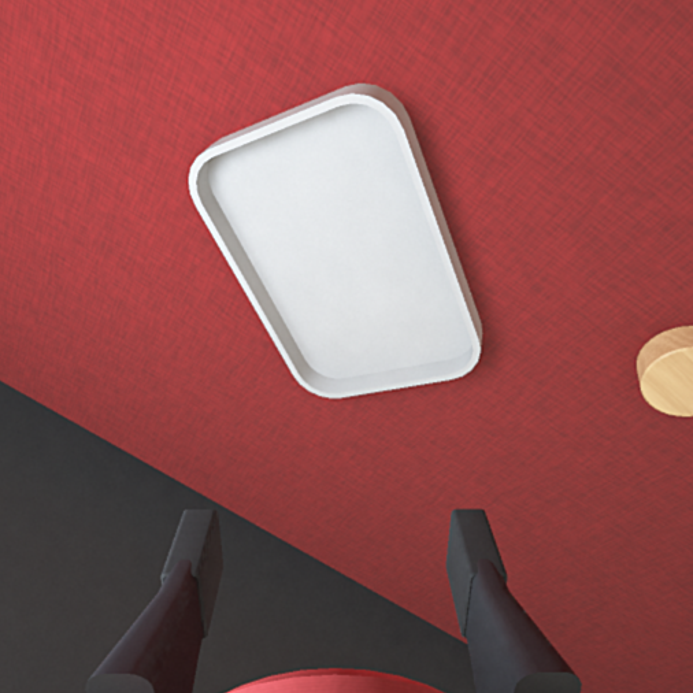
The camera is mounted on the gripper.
depth to the tray at (341, 244): 39.2cm
lens-to-cylinder at (684, 371) distance: 36.5cm
lens-to-spot at (343, 452) distance: 52.0cm
the spot at (456, 188) camera depth: 35.4cm
nearest to cam (the spot at (663, 408)|the spot at (367, 484)): The spot at (663, 408)
3D dist the cylinder at (684, 371) to the tray at (341, 244): 22.5cm
